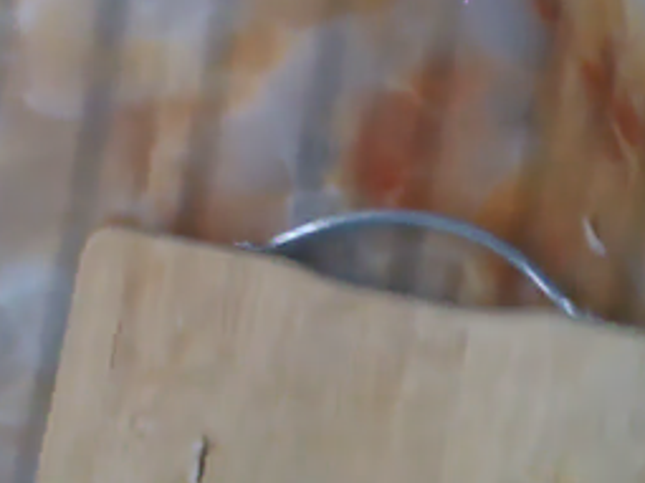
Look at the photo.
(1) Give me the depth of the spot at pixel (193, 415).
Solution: 396 millimeters
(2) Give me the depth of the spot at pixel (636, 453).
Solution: 396 millimeters
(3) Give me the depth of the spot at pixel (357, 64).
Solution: 413 millimeters
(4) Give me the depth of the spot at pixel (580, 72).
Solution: 414 millimeters
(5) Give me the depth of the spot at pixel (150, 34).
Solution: 411 millimeters
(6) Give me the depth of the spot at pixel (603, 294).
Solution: 415 millimeters
